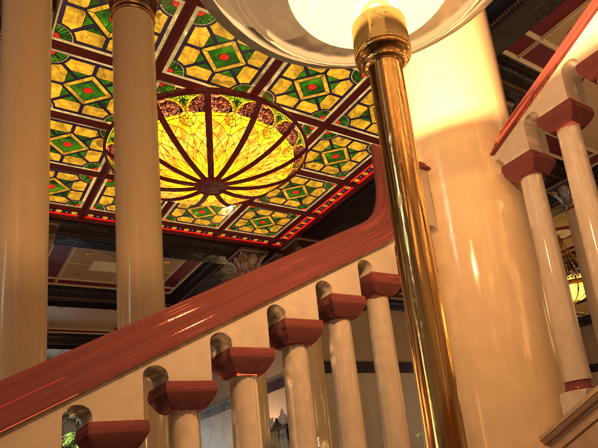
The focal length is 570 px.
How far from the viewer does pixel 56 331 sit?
53.6ft

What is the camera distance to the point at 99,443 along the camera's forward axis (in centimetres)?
91

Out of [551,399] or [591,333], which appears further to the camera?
[591,333]

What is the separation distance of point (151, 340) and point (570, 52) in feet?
3.97

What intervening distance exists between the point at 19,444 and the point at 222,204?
905 cm

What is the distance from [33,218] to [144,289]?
0.88m

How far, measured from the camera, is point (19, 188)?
4.19 meters

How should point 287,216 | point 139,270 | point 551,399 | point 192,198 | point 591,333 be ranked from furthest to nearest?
point 591,333, point 287,216, point 192,198, point 139,270, point 551,399

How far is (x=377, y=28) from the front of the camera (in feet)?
2.84

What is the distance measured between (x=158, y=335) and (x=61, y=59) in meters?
6.86

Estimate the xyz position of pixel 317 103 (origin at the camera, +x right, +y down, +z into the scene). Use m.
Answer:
(0.25, -1.63, 8.28)

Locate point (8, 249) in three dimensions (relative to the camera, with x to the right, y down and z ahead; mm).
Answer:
(-1943, 183, 3986)

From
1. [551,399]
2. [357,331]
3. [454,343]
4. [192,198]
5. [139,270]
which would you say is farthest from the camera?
[357,331]

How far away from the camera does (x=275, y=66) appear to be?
24.6ft

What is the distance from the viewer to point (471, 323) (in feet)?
4.71

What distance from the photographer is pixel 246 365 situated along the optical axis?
43.6 inches

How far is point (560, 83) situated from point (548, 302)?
0.55 metres

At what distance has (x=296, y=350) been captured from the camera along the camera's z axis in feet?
3.95

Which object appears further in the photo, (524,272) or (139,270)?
(139,270)

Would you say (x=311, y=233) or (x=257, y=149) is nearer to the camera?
(x=257, y=149)

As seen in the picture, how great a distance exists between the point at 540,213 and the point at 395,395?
2.02 ft

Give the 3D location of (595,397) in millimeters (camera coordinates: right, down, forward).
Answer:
(668, 381, 1189)

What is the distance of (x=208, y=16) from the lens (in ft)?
22.2
